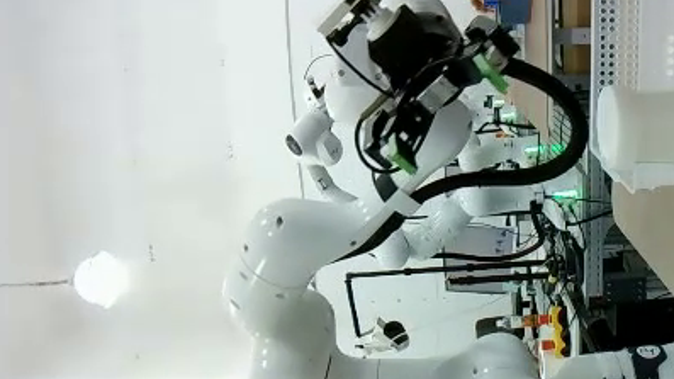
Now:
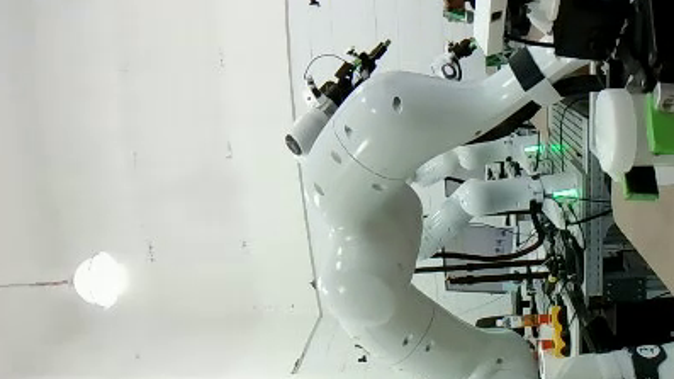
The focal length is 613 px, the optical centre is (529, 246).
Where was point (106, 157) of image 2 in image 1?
[106, 156]
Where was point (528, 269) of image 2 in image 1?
[529, 269]
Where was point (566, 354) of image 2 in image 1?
[566, 354]
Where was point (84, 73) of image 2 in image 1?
[84, 73]
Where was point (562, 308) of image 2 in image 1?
[562, 308]
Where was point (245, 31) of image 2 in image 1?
[245, 31]
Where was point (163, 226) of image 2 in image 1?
[163, 226]
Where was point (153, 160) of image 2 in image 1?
[153, 160]
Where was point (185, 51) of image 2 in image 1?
[186, 51]
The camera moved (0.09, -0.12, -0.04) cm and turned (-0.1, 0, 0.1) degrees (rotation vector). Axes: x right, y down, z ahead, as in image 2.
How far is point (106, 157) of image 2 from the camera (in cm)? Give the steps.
Match in image 1: (106, 156)
Lens distortion: too large to triangulate
Estimated depth: about 377.4 cm
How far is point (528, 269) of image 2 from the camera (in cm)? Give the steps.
Match in image 1: (529, 269)
Lens distortion: small
Corrected for the turn = (529, 269) rotated by (0.1, 0, -0.1) degrees = (529, 268)
Parallax in x = 529 - 528 = 1 px, too small to triangulate
Estimated depth: about 267.5 cm
